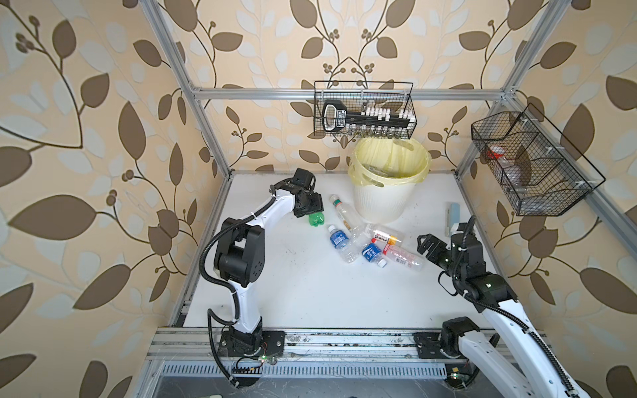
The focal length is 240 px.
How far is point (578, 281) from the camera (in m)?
0.666
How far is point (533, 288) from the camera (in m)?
0.820
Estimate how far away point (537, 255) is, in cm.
80.9
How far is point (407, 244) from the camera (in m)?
0.971
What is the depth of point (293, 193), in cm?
67.6
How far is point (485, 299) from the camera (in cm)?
50.7
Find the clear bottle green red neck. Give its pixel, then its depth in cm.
(353, 223), 103.5 cm
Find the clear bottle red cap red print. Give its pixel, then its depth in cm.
(401, 256), 88.1 cm
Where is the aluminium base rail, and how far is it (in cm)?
(302, 346), 76.2 cm
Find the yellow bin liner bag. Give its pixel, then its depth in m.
(387, 162), 1.053 m
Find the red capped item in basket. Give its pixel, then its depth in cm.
(495, 152), 81.6 cm
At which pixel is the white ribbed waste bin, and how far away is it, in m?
(391, 203), 0.911 m
